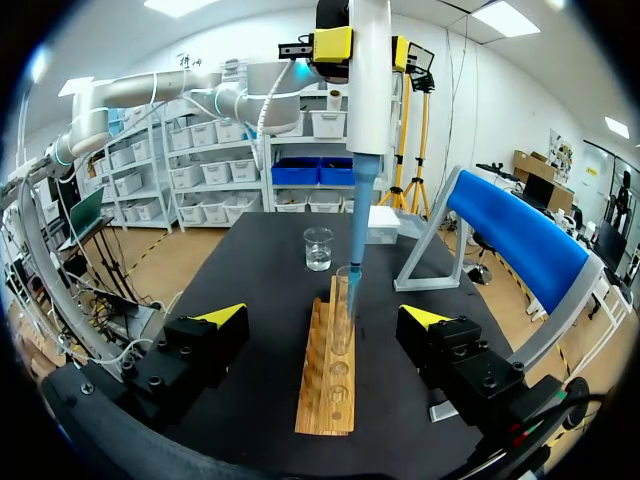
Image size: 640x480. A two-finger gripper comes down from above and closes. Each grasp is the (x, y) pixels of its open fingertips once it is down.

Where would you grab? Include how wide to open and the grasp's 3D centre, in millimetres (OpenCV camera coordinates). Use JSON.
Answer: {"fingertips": [[300, 246], [337, 245]], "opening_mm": 84, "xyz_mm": [-13, 27, 480]}

